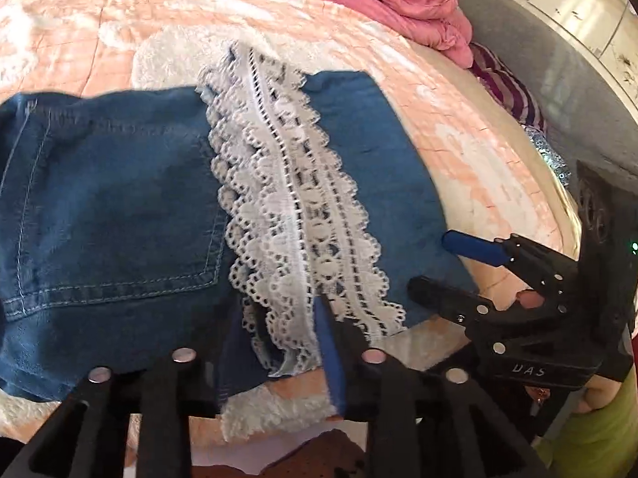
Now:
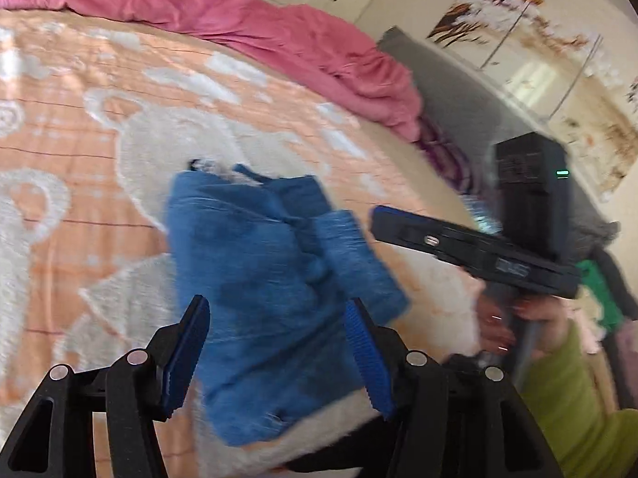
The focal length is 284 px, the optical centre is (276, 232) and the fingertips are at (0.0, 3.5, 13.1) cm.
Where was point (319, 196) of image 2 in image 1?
[373, 90]
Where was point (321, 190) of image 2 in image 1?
[376, 85]
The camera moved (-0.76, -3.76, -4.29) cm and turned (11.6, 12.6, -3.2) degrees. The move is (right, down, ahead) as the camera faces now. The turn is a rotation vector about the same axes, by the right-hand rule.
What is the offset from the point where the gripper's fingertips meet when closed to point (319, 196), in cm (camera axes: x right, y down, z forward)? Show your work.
Same point in image 1: (373, 90)
Lens distortion: too large to triangulate
Depth ~ 30.9 cm
Right of the camera = (x - centre x) * depth / focal length = (319 - 276) * 30.9 / 284 = 4.7 cm
Down from the camera = (y - centre y) * depth / focal length = (196 - 232) * 30.9 / 284 = -3.9 cm
From the fingertips = (right, down, depth) - fingertips = (4.7, -3.9, 30.9) - (0.0, 3.5, 13.1) = (4.7, -7.4, 17.8) cm
Would the fingertips close on that exact spot? no
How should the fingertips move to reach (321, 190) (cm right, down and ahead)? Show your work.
Same point in image 1: (376, 85)
Lens distortion: too large to triangulate
Depth ~ 31.7 cm
Right of the camera = (x - centre x) * depth / focal length = (321 - 276) * 31.7 / 284 = 5.0 cm
Down from the camera = (y - centre y) * depth / focal length = (190 - 232) * 31.7 / 284 = -4.7 cm
From the fingertips = (right, down, depth) - fingertips = (5.0, -4.7, 31.7) - (0.0, 3.5, 13.1) = (5.0, -8.2, 18.6) cm
Would the fingertips close on that exact spot? no
